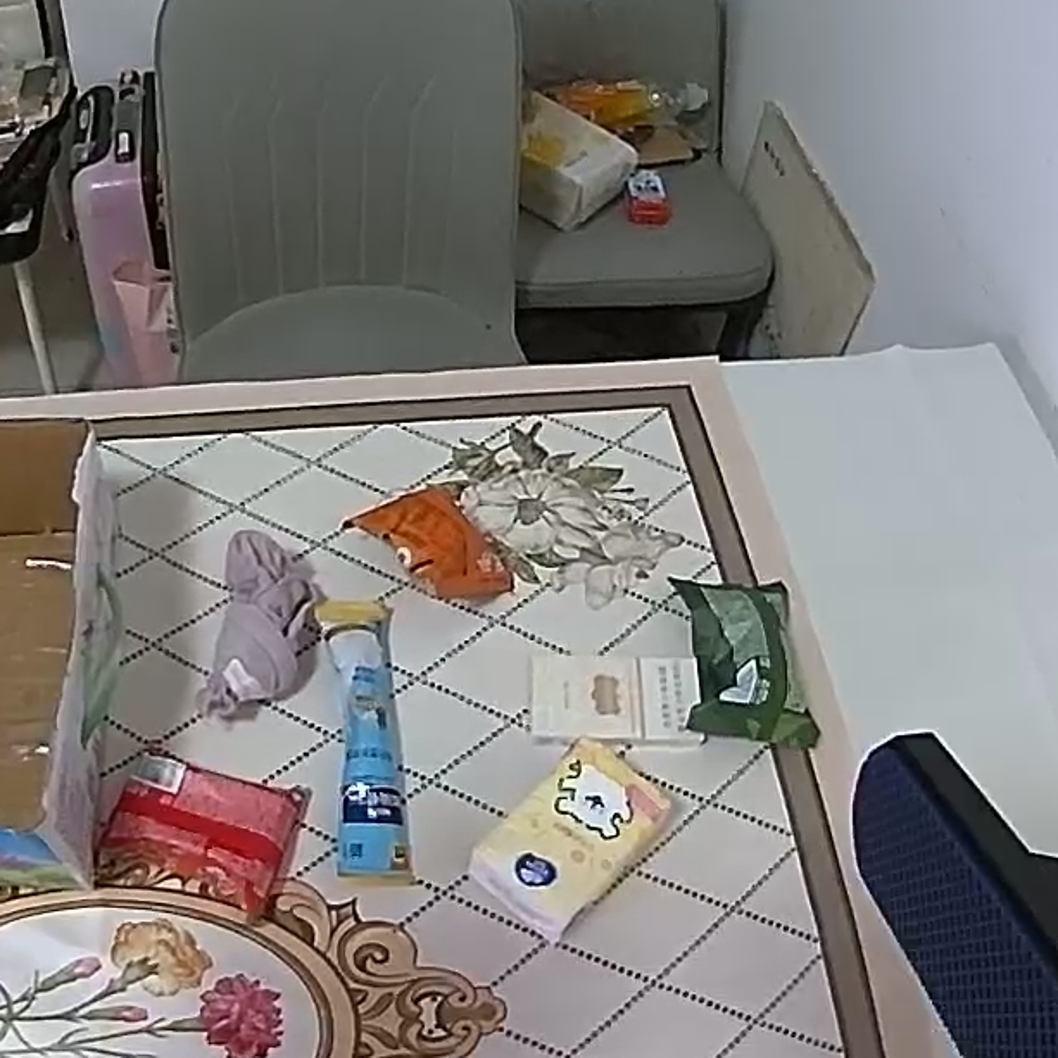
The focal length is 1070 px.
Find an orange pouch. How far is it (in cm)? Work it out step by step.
Position in the image: (440, 539)
Edges: (390, 500), (498, 596)
Size in the image = √((498 − 390)² + (596 − 500)²) = 144 px
True size ≈ 8.8 cm
Depth = focal length × true size ÷ size in the image = 1070 × 8.8 ÷ 144 = 65.4 cm
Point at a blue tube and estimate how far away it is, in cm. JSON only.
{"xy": [371, 751], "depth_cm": 57.1}
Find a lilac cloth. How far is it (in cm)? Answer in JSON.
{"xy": [263, 622], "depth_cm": 59.3}
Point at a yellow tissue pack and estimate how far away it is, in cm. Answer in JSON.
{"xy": [573, 832], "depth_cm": 51.5}
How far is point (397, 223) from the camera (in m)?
1.169
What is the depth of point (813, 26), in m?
1.186
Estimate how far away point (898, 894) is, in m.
0.101
